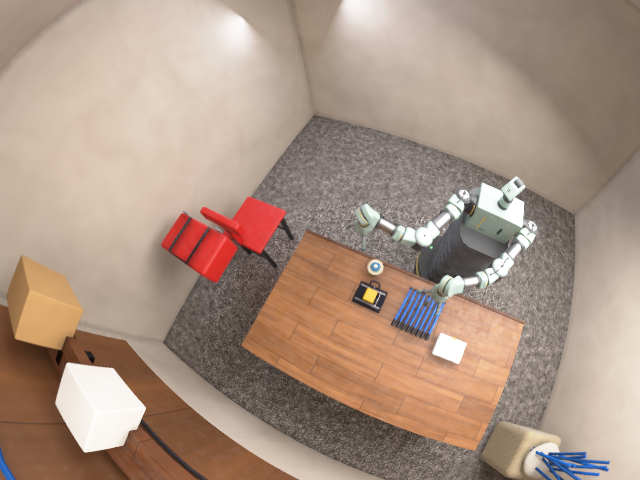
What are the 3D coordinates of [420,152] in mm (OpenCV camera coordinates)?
(1192, -1038, 2806)

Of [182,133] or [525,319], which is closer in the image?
[182,133]

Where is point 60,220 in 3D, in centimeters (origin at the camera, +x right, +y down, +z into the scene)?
(-157.2, -11.8, 100.8)

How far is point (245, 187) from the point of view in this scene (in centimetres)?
268.2

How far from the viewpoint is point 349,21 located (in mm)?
1857

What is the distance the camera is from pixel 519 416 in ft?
4.852

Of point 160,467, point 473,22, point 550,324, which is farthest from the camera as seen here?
point 550,324

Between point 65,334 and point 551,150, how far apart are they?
3828mm

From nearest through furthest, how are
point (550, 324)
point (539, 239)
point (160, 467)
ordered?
point (160, 467)
point (550, 324)
point (539, 239)

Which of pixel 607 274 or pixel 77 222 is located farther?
pixel 607 274

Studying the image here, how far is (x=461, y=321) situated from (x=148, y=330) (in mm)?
2607

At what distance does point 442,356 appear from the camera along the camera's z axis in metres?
1.236

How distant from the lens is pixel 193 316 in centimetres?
232.8

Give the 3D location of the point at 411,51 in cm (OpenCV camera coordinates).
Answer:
(85.5, -176.2, 187.7)

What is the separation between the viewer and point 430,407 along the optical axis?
3.810ft

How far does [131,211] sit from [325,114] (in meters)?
2.666

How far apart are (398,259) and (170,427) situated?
7.103 feet

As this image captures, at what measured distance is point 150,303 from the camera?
1.962 m

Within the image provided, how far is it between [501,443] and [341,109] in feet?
12.784

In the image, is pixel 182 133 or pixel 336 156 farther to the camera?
pixel 336 156

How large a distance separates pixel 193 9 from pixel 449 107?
247.3cm

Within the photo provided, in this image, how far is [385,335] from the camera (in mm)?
1384

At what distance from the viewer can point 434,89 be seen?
2123 mm
